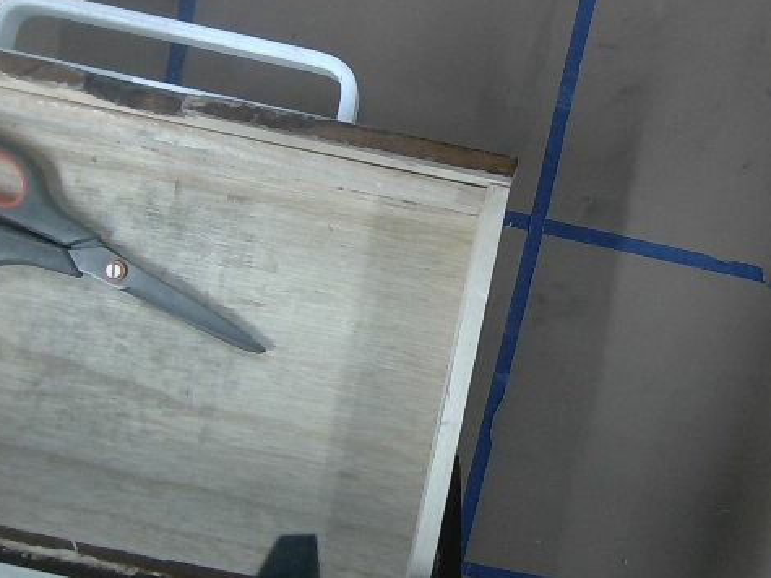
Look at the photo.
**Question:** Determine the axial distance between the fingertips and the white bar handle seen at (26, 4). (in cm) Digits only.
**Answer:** 18.7

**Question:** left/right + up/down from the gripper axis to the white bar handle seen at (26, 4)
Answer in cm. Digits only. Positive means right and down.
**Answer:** (-21.8, -15.7)

